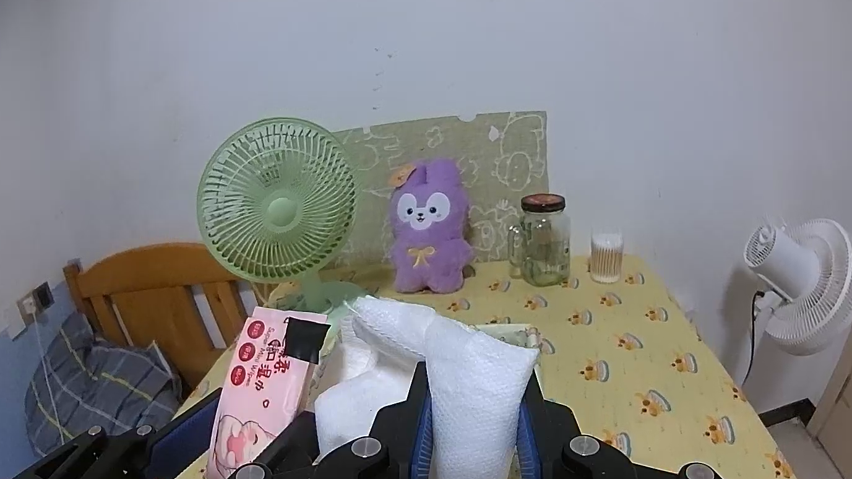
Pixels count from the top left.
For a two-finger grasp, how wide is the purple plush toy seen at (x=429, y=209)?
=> About 11.7 cm, judging by the image.
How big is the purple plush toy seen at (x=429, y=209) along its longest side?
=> 22.4 cm.
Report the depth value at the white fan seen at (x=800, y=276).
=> About 52.1 cm from the camera.
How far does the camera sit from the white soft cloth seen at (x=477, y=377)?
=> I'd say 10.1 cm.
